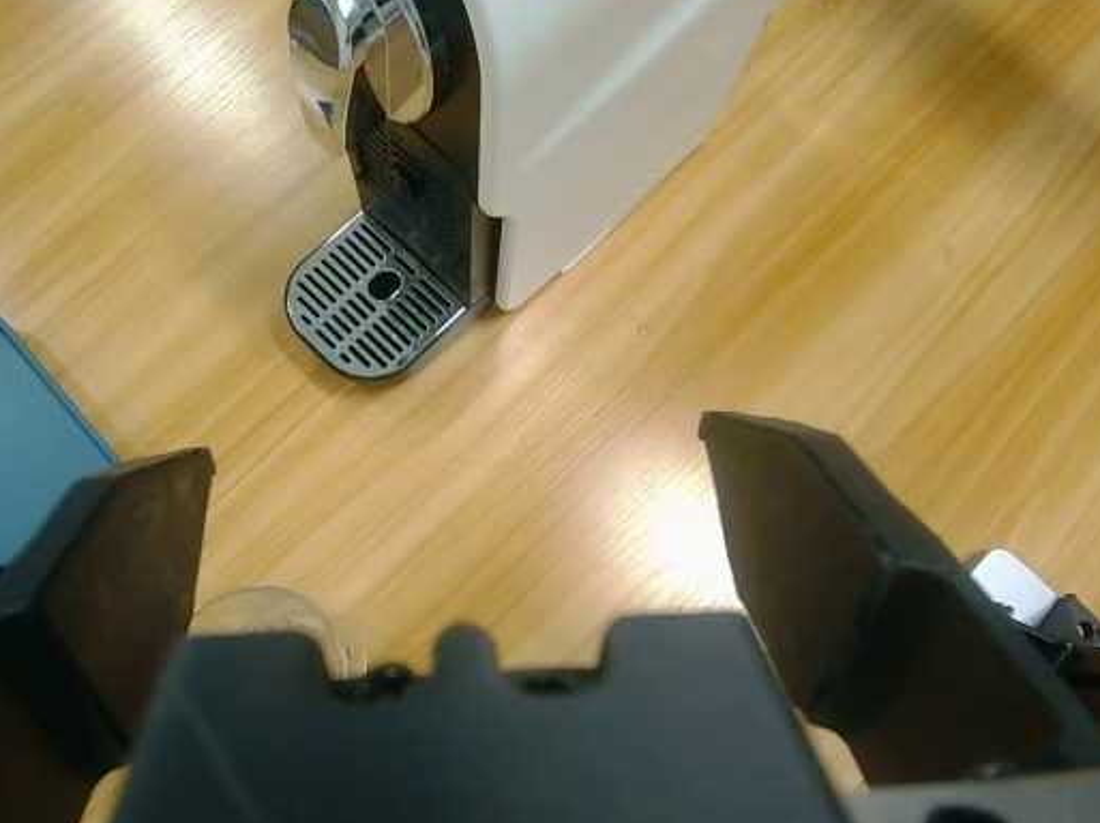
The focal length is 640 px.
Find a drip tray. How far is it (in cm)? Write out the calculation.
Pixel: (363, 303)
Endpoints: (314, 251), (419, 355)
Span in pixels = √((419 − 314)² + (355 − 251)²) = 148 px
Actual span ≈ 8.3 cm
Depth = focal length × actual span ÷ span in pixels = 640 × 8.3 ÷ 148 = 35.9 cm
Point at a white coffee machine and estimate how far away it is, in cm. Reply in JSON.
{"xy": [511, 88], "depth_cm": 20.0}
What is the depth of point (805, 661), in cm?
8.8
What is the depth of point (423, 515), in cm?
34.4
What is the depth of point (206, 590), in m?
0.339
